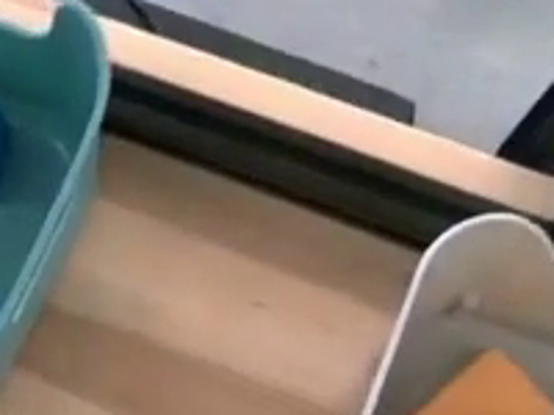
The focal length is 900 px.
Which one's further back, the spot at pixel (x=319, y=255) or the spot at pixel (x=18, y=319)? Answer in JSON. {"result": "spot at pixel (x=319, y=255)"}
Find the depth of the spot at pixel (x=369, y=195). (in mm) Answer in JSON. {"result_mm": 332}
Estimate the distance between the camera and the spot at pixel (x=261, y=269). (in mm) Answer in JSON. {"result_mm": 340}
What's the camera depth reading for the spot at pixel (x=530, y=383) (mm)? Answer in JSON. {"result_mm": 314}
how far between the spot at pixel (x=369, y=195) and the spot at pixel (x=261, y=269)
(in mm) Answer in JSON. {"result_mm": 46}
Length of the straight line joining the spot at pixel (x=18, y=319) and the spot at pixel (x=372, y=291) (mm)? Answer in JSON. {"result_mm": 135}
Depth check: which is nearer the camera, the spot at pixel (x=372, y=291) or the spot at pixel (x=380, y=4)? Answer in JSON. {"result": "spot at pixel (x=372, y=291)"}
